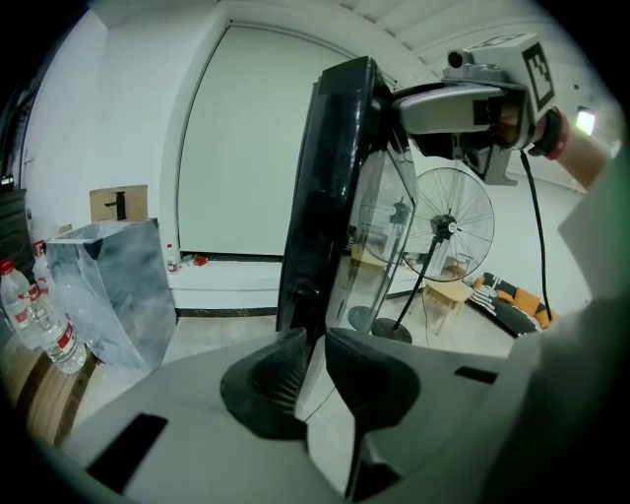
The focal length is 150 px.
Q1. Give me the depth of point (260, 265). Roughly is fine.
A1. Approx. 130 centimetres.

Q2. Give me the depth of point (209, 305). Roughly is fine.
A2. Approx. 102 centimetres.

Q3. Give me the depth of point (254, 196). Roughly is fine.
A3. Approx. 104 centimetres.

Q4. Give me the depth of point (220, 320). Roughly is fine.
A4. Approx. 107 centimetres.

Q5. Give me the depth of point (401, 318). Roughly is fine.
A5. Approx. 120 centimetres.

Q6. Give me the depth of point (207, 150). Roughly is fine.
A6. Approx. 79 centimetres.

